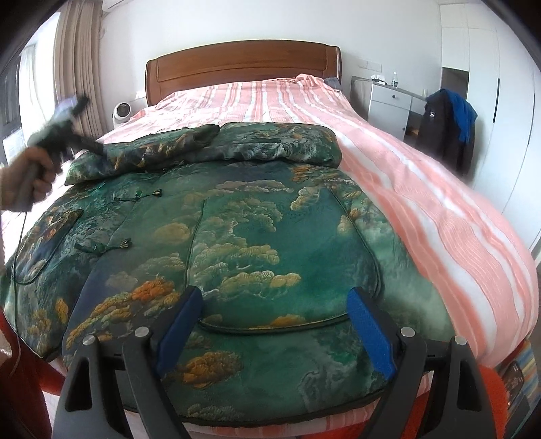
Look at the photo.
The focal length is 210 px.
which one closer to camera, the surface at (110, 330) or the surface at (183, 204)? the surface at (110, 330)
Checking: how far is the surface at (316, 67) from my camera right now? I need it in inches. roughly 56.8 inches
Can you tell how far the surface at (280, 137) is from the camera? I need it in inches. roughly 13.5 inches
Camera-wise, the surface at (374, 146) or the surface at (129, 379), which is closer? the surface at (129, 379)
Would you say the surface at (297, 118) sits under 55 inches away from the camera? (yes/no) yes
distance from the surface at (110, 330) to the surface at (374, 146)? I need it in inches. roughly 24.6 inches
